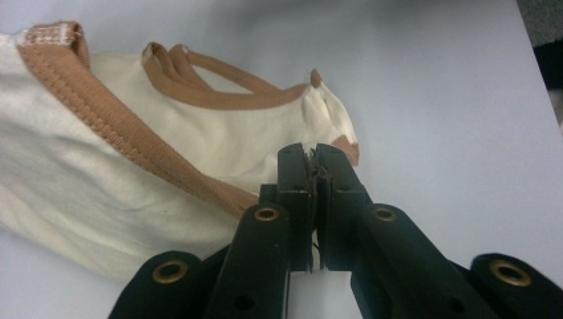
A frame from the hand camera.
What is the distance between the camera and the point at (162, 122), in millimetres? 201 millimeters
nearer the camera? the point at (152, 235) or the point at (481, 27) the point at (152, 235)
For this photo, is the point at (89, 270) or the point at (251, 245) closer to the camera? the point at (251, 245)
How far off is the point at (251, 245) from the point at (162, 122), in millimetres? 165 millimeters
